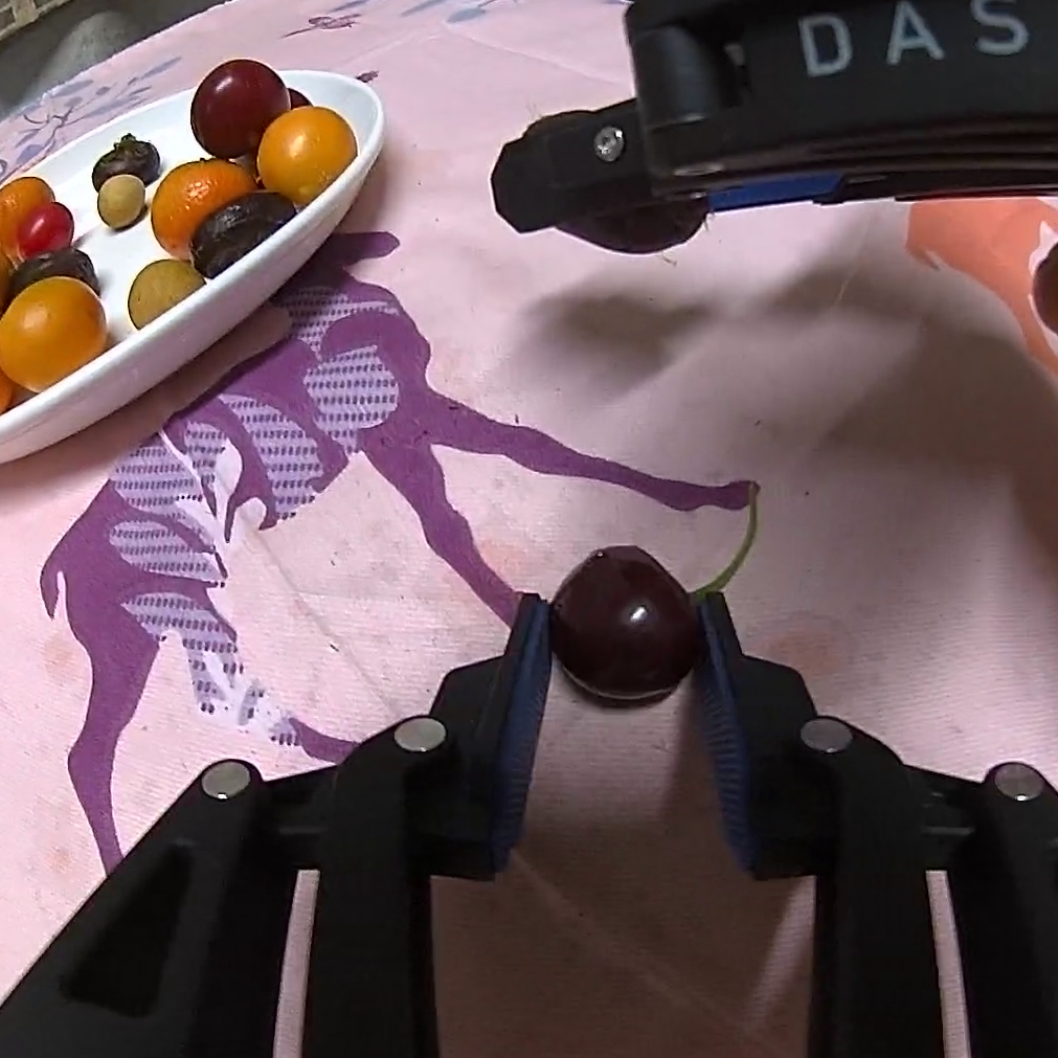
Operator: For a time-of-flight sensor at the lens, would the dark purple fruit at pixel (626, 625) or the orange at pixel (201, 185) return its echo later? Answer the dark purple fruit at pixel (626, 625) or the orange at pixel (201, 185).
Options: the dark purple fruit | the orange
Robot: the orange
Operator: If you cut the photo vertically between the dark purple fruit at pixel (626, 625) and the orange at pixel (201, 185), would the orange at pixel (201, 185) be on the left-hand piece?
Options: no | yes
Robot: yes
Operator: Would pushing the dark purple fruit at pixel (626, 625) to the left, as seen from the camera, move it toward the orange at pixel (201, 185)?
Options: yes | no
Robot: yes
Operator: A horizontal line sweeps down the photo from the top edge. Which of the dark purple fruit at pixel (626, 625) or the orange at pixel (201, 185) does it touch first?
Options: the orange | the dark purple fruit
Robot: the orange
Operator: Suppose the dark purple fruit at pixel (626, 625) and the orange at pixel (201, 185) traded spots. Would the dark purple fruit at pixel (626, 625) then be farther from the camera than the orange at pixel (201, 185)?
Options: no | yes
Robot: yes
